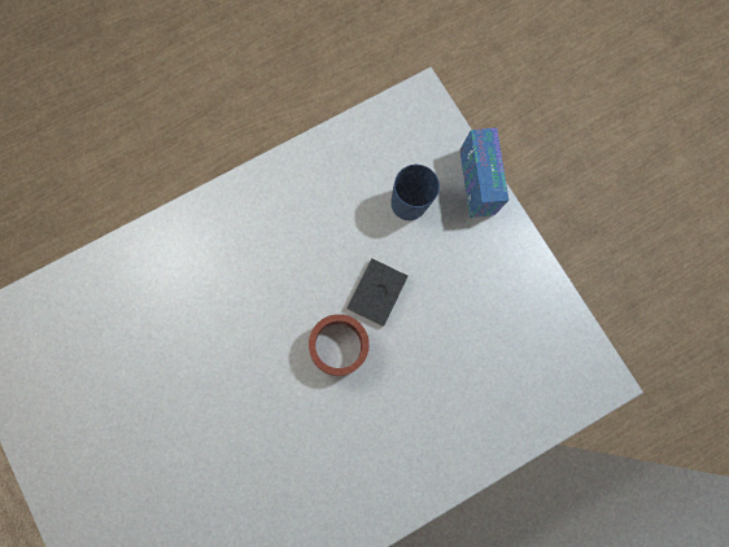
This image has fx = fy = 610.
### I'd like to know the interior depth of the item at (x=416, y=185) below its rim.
87 mm

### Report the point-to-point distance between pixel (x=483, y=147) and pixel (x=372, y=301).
314 mm

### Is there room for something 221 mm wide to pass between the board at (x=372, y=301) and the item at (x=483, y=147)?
no

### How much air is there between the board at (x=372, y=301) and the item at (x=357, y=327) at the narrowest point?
15 mm

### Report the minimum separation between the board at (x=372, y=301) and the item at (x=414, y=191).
89 mm

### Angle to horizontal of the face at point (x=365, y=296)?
0°

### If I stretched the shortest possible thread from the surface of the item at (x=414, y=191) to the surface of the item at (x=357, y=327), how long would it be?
198 mm

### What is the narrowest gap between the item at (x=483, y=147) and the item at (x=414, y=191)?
67 mm

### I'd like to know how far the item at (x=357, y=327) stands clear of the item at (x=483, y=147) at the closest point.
275 mm

